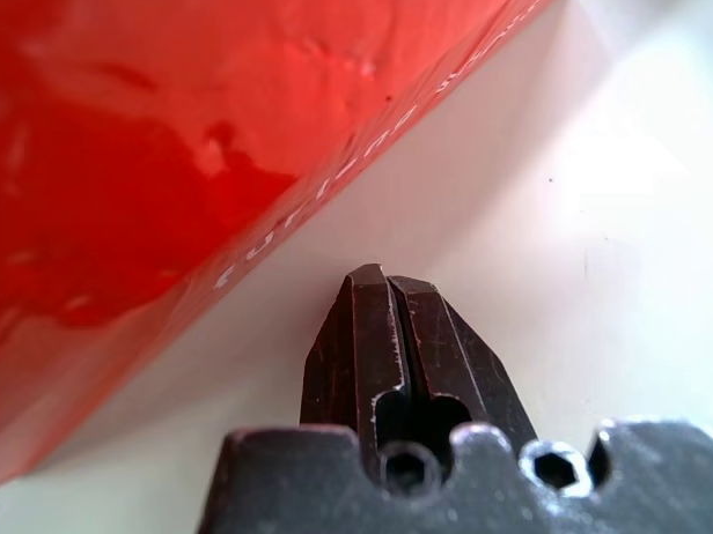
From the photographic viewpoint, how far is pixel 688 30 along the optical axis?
0.12 m

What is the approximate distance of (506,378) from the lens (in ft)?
0.22

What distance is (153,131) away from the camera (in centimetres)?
5.9

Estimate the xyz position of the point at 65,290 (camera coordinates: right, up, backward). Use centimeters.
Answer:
(-3.9, -0.3, -5.9)

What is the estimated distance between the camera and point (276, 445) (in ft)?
0.17

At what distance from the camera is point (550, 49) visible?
11.8 cm

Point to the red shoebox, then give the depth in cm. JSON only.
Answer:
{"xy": [161, 162], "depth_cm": 6.1}

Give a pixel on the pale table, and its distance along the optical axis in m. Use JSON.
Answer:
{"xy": [612, 221], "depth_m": 0.111}

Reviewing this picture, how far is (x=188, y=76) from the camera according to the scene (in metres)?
0.06

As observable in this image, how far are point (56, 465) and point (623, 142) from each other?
15.2 cm

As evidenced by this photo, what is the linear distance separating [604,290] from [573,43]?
6.6cm

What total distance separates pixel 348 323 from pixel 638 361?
0.07 m

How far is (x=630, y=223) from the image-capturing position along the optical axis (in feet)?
0.36

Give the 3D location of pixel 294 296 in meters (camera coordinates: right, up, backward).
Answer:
(-0.014, -0.006, -0.101)

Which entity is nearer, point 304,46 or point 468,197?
point 304,46

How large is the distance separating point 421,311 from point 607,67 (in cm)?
9.3

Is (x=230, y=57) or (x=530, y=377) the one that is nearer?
(x=230, y=57)

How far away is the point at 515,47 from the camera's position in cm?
11.7
